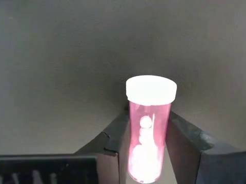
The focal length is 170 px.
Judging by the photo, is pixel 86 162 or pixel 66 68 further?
pixel 66 68

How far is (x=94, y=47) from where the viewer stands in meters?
0.10

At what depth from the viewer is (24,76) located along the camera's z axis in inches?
4.33

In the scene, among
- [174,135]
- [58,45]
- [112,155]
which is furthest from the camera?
[58,45]

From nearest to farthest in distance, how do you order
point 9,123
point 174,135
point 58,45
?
1. point 174,135
2. point 58,45
3. point 9,123

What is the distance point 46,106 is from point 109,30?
6.6 centimetres

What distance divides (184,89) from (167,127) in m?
0.03

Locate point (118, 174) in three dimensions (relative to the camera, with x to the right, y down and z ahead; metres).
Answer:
(-0.002, 0.033, 0.067)

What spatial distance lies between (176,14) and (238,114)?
81mm

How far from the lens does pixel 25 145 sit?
13.0 centimetres

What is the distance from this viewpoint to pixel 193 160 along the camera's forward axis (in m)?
0.06

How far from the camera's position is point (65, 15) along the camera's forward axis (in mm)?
96

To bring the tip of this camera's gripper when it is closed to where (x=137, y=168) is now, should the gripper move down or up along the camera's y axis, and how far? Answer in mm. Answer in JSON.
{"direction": "down", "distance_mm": 25}

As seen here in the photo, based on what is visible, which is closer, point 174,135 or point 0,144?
point 174,135

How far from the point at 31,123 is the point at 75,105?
0.04 m

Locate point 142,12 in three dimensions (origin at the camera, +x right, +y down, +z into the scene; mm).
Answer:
(11, -45, 93)

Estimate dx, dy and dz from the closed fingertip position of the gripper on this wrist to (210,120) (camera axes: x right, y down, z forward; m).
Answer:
(0.044, 0.002, 0.007)

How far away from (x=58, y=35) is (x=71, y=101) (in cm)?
4.2

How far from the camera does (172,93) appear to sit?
0.261 ft

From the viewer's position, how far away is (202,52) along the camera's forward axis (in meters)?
0.10

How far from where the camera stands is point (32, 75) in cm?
10.9

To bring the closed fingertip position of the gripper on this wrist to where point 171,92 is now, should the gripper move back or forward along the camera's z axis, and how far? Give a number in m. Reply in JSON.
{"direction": "back", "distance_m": 0.029}

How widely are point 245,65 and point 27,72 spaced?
0.452 ft

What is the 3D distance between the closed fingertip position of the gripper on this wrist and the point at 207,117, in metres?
0.04

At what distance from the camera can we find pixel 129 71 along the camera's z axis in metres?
0.11

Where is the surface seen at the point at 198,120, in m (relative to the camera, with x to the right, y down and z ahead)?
(0.053, 0.020, 0.116)

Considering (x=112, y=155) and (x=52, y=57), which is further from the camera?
(x=52, y=57)
